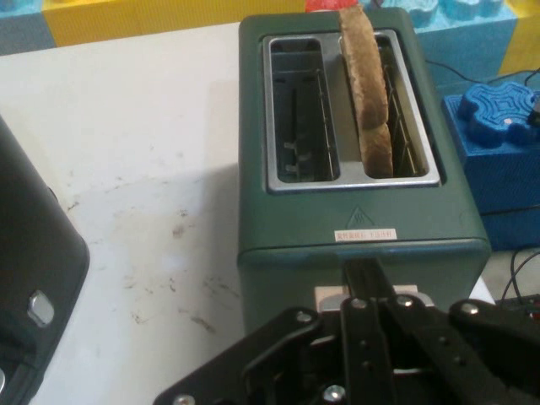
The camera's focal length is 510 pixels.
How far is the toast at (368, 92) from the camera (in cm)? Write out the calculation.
Physical size ≈ 1.7 cm
Endpoints: (352, 95), (385, 89)
Size in pixels = √((385 − 352)² + (95 − 89)²) = 34 px
Depth = focal length × physical size ÷ size in pixels = 510 × 1.7 ÷ 34 = 25.5 cm
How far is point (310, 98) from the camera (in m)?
0.392
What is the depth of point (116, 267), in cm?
43.2
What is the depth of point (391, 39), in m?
0.351
